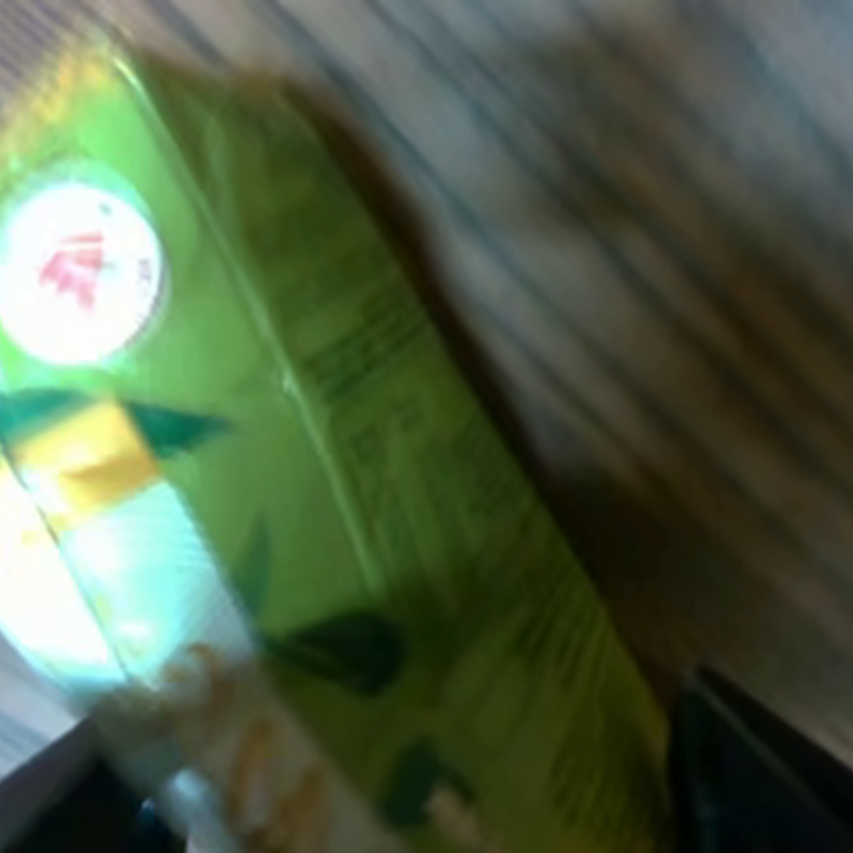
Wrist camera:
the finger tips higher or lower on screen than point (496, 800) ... higher
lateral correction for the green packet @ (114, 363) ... left
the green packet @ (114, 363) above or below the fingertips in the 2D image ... above
